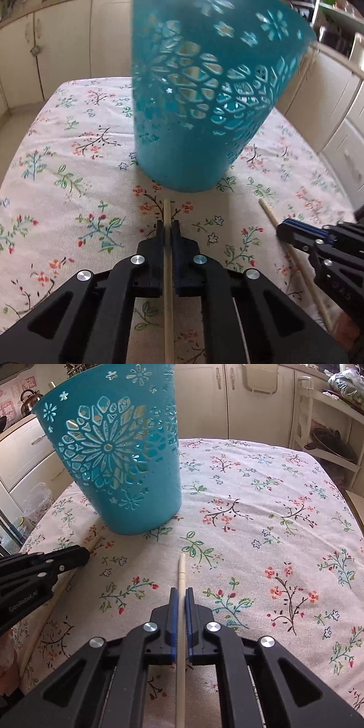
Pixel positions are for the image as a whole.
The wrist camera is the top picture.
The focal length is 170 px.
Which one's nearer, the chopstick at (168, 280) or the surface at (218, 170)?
the chopstick at (168, 280)

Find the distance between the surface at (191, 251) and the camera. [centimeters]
8.9 cm

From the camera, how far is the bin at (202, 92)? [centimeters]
7.8 cm

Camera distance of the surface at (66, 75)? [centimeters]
71.4 cm

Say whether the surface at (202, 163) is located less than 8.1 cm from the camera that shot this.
no

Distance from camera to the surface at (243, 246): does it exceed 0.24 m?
no

